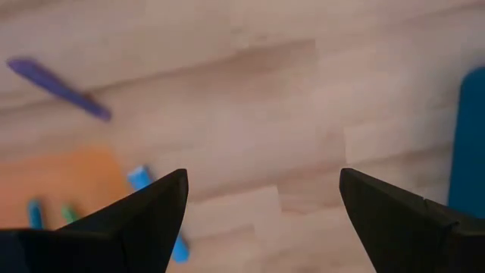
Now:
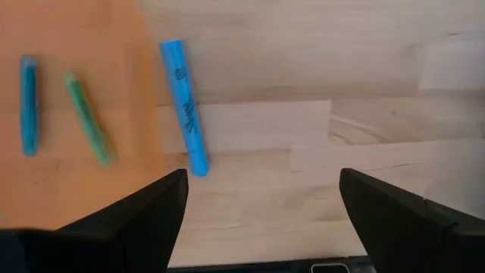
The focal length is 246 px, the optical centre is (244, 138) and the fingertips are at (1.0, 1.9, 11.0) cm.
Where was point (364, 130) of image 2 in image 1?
[311, 201]
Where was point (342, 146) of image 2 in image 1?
[295, 217]
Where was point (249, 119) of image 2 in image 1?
[213, 211]
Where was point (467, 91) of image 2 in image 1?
[388, 155]
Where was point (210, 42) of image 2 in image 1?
[168, 161]
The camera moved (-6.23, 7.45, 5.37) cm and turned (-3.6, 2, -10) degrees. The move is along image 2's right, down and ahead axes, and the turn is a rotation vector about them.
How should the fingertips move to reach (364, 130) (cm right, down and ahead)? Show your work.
Match in image 1: (311, 201)
Lens distortion: small
Without the rotation = (311, 201) rotated by (3.6, -2, 10) degrees = (291, 194)
Shift in x = 291 - 364 = -73 px
Pixels from centre = 291 - 244 = 47 px
Depth = (focal length · move right - pixels from centre · move ahead) / shift = (246 · (-6.23) - 47 · 5.37) / (-73) = (-1532.58 - 252.39) / (-73) = -1784.97 / (-73) = 24.5 cm
Right of the camera = (x - centre x) · depth / focal length = (364 - 244) · 24.5 / 246 = 12.0 cm
Down from the camera = (y - centre y) · depth / focal length = (130 - 138) · 24.5 / 246 = -0.8 cm
Offset = (right, down, depth) - fingertips = (12.0, -0.8, 24.5) - (1.0, 1.9, 11.0) = (11.0, -2.7, 13.5) cm
Between the fingers? no
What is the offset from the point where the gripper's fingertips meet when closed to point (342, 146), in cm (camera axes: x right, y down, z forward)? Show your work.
Match in image 1: (295, 217)
Lens distortion: small
Without the rotation = (295, 217) rotated by (3.6, -2, 10) degrees = (273, 207)
Shift in x = 273 - 342 = -69 px
Pixels from centre = 273 - 244 = 29 px
Depth = (focal length · move right - pixels from centre · move ahead) / shift = (246 · (-6.23) - 29 · 5.37) / (-69) = (-1532.58 - 155.73) / (-69) = -1688.31 / (-69) = 24.5 cm
Right of the camera = (x - centre x) · depth / focal length = (342 - 244) · 24.5 / 246 = 9.8 cm
Down from the camera = (y - centre y) · depth / focal length = (146 - 138) · 24.5 / 246 = 0.8 cm
Offset = (right, down, depth) - fingertips = (9.8, 0.8, 24.5) - (1.0, 1.9, 11.0) = (8.8, -1.1, 13.5) cm
Between the fingers? no
